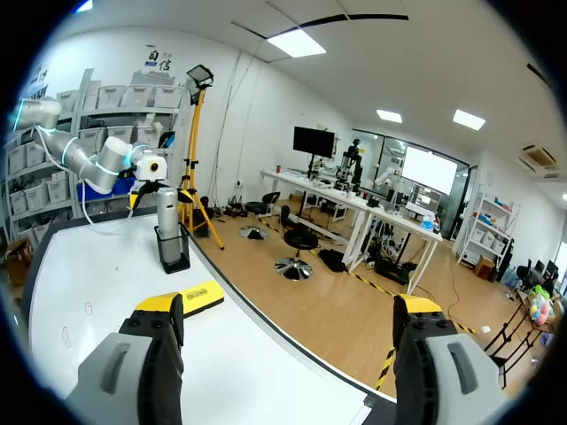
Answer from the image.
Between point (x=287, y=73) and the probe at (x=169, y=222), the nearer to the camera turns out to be the probe at (x=169, y=222).
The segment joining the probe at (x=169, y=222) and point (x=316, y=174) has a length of 2.8 metres.
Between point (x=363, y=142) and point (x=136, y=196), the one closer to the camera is point (x=136, y=196).
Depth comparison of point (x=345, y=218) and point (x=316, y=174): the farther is point (x=345, y=218).
